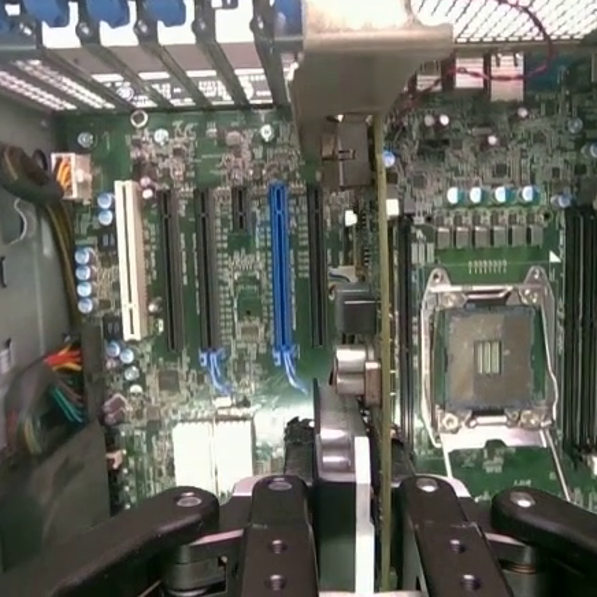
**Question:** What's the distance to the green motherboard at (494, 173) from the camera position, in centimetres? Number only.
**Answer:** 29.8

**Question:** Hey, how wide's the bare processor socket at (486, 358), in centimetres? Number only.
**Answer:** 7.3

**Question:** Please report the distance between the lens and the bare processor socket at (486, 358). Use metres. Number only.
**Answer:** 0.305

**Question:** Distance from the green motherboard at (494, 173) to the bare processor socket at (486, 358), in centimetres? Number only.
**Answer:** 10.4

